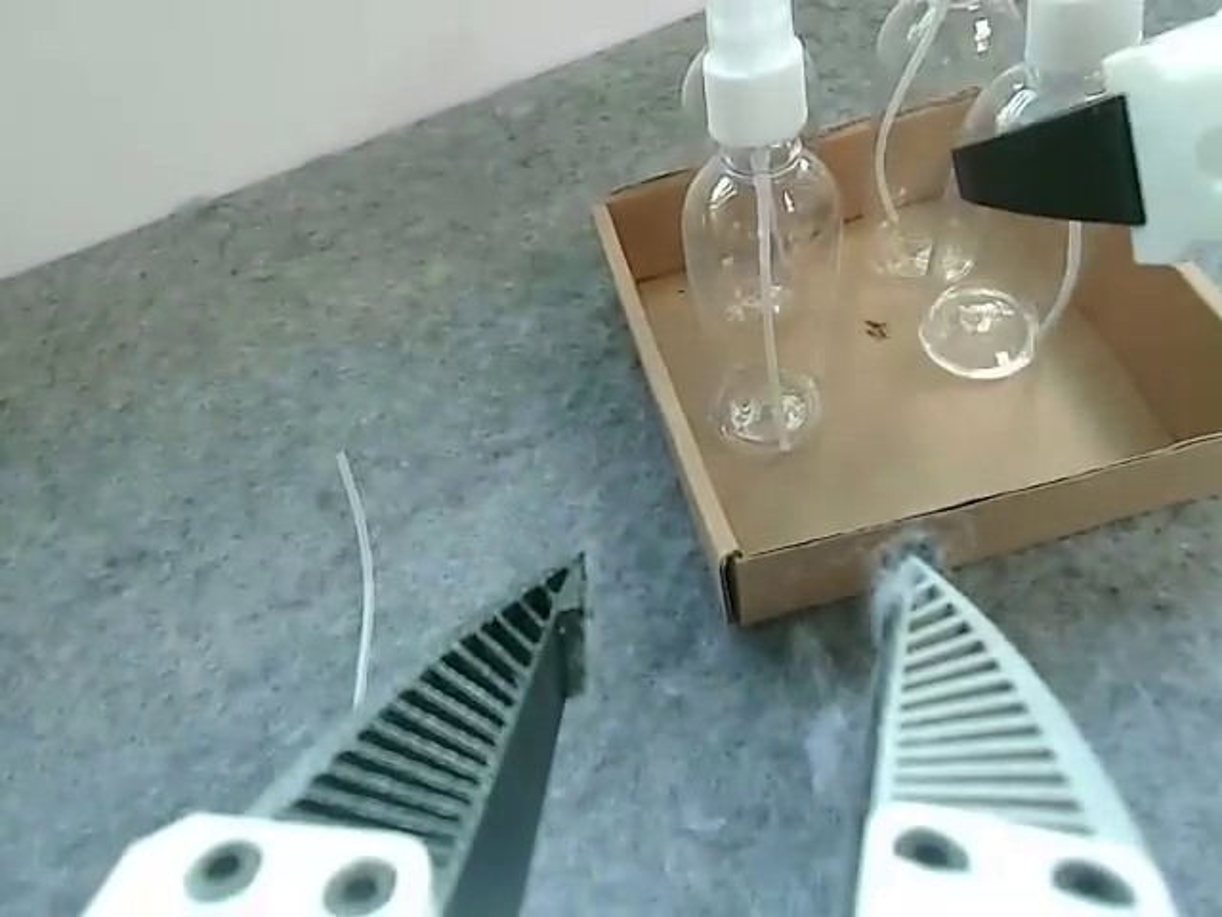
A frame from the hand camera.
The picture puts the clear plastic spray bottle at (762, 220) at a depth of 21.3 cm.
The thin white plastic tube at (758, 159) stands 10.2 cm high.
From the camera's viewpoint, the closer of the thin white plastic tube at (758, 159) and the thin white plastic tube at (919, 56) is the thin white plastic tube at (758, 159).
